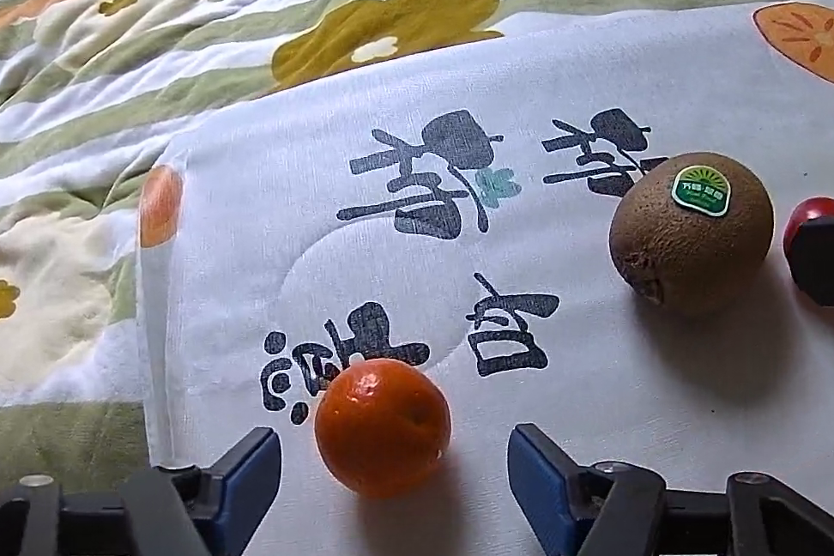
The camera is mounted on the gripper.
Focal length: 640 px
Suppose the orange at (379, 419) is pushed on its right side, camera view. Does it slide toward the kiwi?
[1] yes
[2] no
[2]
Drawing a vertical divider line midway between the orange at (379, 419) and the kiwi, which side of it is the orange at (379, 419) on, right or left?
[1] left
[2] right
[1]
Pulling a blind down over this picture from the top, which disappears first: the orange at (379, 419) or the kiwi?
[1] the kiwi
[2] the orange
[1]
